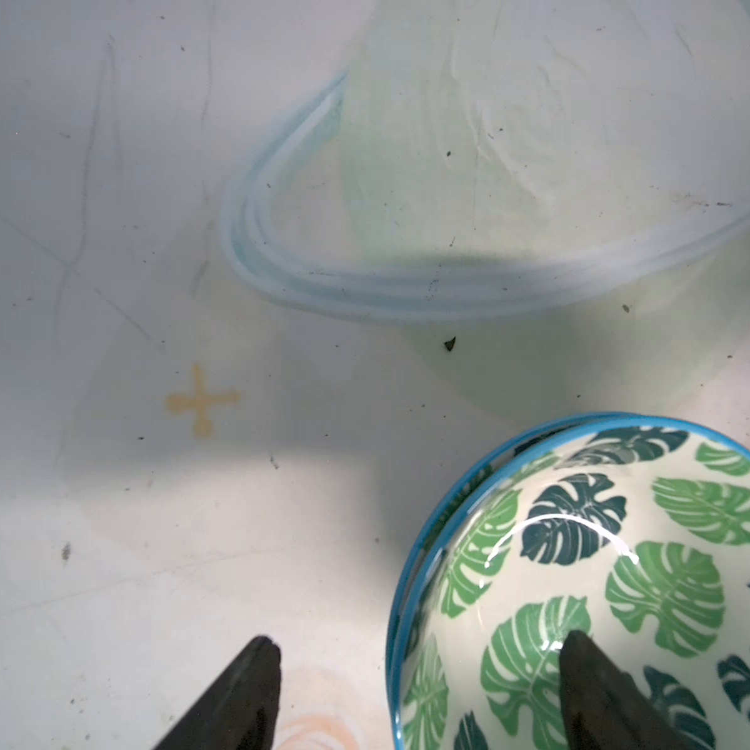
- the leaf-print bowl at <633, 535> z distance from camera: 148 mm.
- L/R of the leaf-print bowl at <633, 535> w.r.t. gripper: Right.
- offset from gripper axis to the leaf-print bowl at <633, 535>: 75 mm right, 20 mm down.
